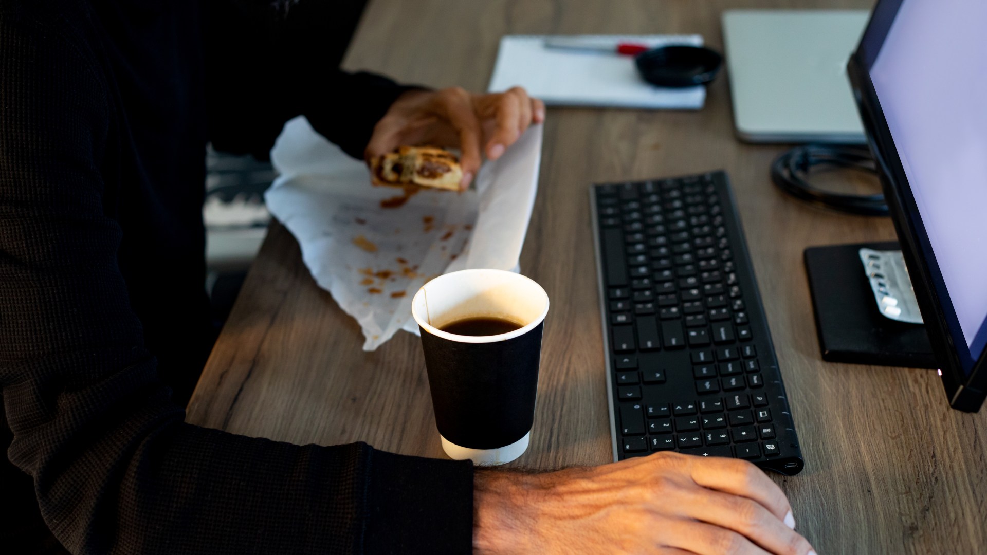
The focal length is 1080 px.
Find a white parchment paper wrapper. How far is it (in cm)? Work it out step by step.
Position in the image: (401, 233)
Edges: (271, 211), (527, 225)
Apparent span = sqrt((527 - 271)^2 + (225 - 211)^2) = 256 px
Real span ≈ 22.4 cm
Distance from the camera = focal length * real span / apparent span = 1080 * 22.4 / 256 = 94.5 cm
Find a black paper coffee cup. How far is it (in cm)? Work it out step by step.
Position in the image: (482, 363)
Edges: (477, 270), (487, 463)
Apparent span = sqrt((487 - 477)^2 + (463 - 270)^2) = 193 px
Real span ≈ 12.6 cm
Distance from the camera = focal length * real span / apparent span = 1080 * 12.6 / 193 = 70.5 cm
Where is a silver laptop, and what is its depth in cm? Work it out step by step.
Position in the image: (792, 74)
Edges: (760, 10), (830, 142)
Apparent span = sqrt((830 - 760)^2 + (142 - 10)^2) = 149 px
Real span ≈ 15.4 cm
Distance from the camera = focal length * real span / apparent span = 1080 * 15.4 / 149 = 111.6 cm
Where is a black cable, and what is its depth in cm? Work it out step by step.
Position in the image: (828, 157)
Edges: (775, 160), (883, 196)
Apparent span = sqrt((883 - 775)^2 + (196 - 160)^2) = 114 px
Real span ≈ 10.4 cm
Distance from the camera = focal length * real span / apparent span = 1080 * 10.4 / 114 = 98.5 cm
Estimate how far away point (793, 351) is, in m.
0.79
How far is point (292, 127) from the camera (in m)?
1.08
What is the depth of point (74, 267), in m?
0.69
